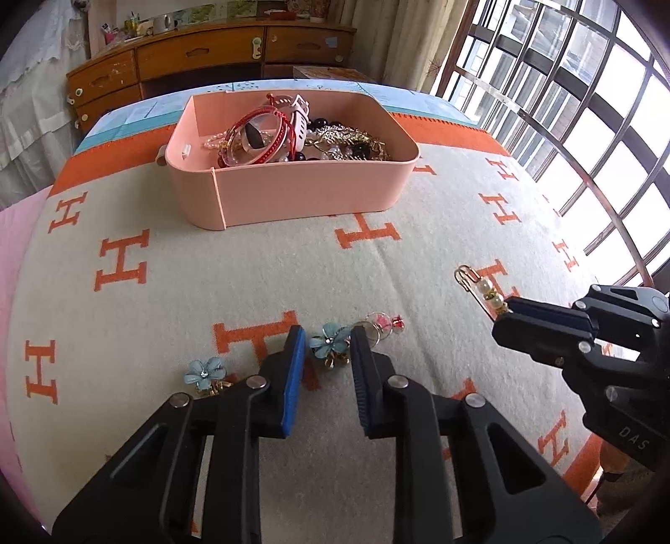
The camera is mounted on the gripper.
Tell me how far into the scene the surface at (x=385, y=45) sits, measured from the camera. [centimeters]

63.5cm

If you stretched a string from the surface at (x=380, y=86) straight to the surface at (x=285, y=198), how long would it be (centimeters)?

38.4cm

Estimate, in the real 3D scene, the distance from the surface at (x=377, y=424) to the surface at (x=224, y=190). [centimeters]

13.5cm

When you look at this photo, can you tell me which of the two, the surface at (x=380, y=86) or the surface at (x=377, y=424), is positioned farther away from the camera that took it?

the surface at (x=380, y=86)

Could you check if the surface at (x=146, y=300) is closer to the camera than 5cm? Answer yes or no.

no

